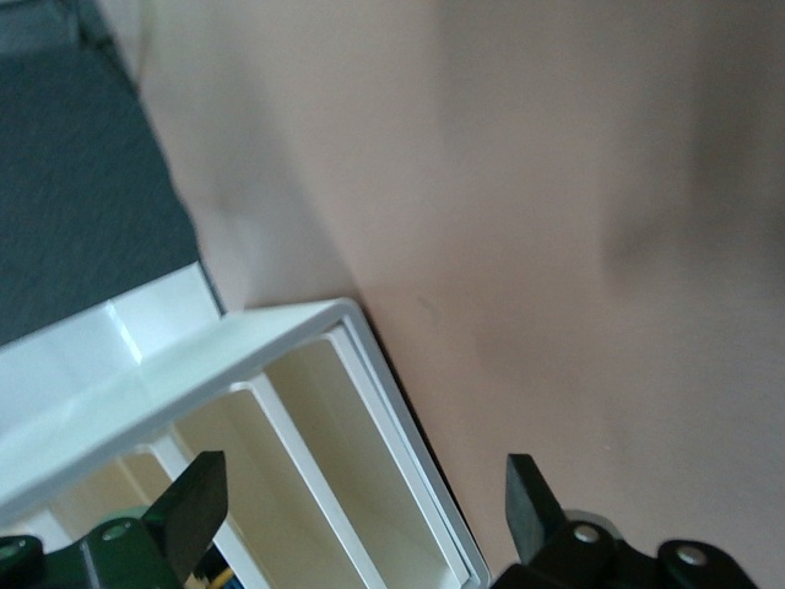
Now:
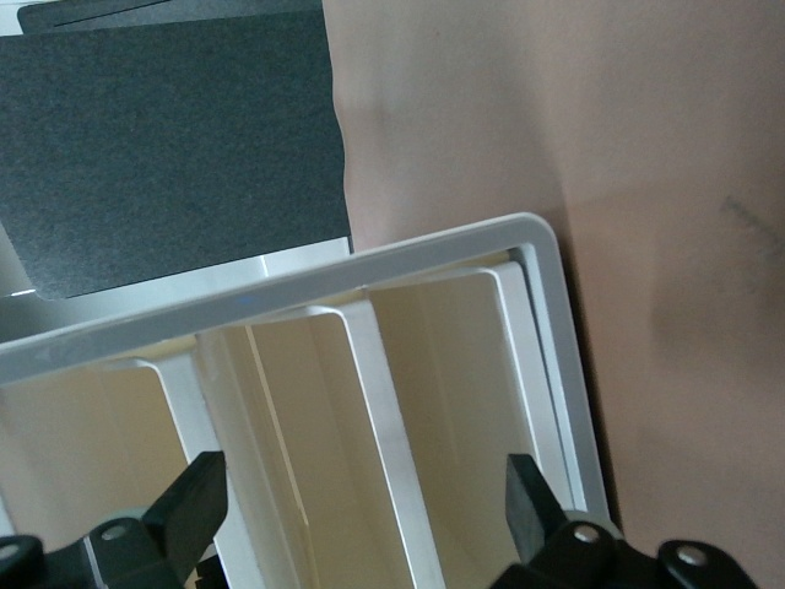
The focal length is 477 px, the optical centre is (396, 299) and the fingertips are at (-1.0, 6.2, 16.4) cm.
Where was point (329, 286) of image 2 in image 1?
[239, 372]
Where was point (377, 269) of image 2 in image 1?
[265, 353]
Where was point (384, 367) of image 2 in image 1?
[285, 415]
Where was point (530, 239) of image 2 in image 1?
[346, 313]
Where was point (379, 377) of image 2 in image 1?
[285, 423]
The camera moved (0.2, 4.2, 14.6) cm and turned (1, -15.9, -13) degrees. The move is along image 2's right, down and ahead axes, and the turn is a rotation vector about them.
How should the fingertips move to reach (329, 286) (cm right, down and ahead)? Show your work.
In image 1: (239, 372)
Lens distortion: small
With the camera's turn undone = (239, 372) rotated by (-1, 15.9, 13) degrees = (363, 356)
Shift in y = 356 - 286 = 70 px
Pixels from centre = 356 - 299 = 57 px
Depth = (focal length * move down - pixels from centre * move ahead) / shift = (477 * 4.2 - 57 * 14.6) / 70 = (2003.4 - 832.2) / 70 = 1171.2 / 70 = 16.7 cm
Right of the camera = (x - centre x) * depth / focal length = (329 - 396) * 16.7 / 477 = -2.3 cm
Down from the camera = (y - centre y) * depth / focal length = (286 - 299) * 16.7 / 477 = -0.5 cm
Offset = (right, down, depth) - fingertips = (-2.3, -0.5, 16.7) - (-1.0, 6.2, 16.4) = (-1.3, -6.7, 0.3) cm
Between the fingers? no
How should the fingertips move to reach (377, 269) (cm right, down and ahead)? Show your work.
In image 1: (265, 353)
Lens distortion: small
With the camera's turn undone = (265, 353) rotated by (-1, 15.9, 13) degrees = (390, 344)
Shift in y = 344 - 269 = 75 px
Pixels from centre = 344 - 299 = 45 px
Depth = (focal length * move down - pixels from centre * move ahead) / shift = (477 * 4.2 - 45 * 14.6) / 75 = (2003.4 - 657) / 75 = 1346.4 / 75 = 18.0 cm
Right of the camera = (x - centre x) * depth / focal length = (377 - 396) * 18.0 / 477 = -0.7 cm
Down from the camera = (y - centre y) * depth / focal length = (269 - 299) * 18.0 / 477 = -1.1 cm
Offset = (right, down, depth) - fingertips = (-0.7, -1.1, 18.0) - (-1.0, 6.2, 16.4) = (0.3, -7.3, 1.6) cm
Between the fingers? no
